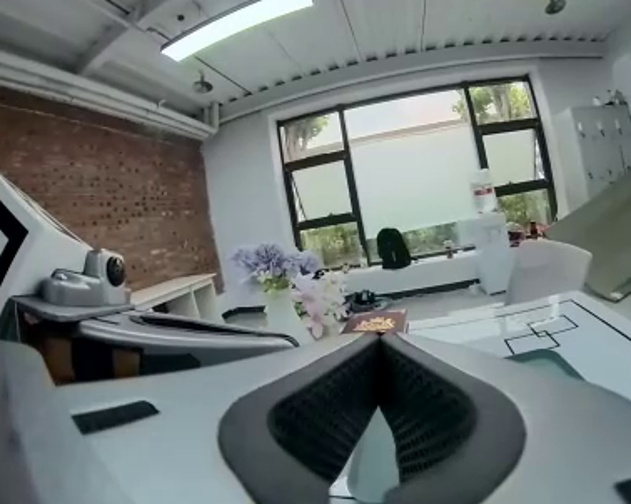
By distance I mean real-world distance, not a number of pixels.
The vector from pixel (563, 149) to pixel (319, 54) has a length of 10 feet.
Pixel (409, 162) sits 9 feet from the camera.
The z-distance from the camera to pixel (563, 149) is 6 feet.
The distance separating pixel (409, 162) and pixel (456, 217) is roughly 3 feet.
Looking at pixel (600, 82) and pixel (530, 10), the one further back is pixel (600, 82).
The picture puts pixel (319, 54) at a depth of 8 feet.
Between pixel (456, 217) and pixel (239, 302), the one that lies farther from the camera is pixel (239, 302).
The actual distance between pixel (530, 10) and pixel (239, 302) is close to 17 feet.
